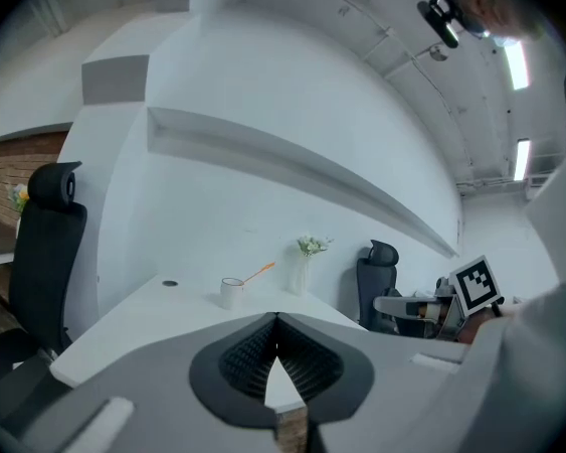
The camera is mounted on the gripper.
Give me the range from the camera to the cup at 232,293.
0.437m

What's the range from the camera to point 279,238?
0.776m

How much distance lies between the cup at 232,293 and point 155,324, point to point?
0.239m

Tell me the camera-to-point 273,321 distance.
0.092m

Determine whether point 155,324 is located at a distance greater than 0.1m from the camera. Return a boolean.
true

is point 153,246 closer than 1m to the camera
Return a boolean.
true

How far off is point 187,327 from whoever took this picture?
0.286m

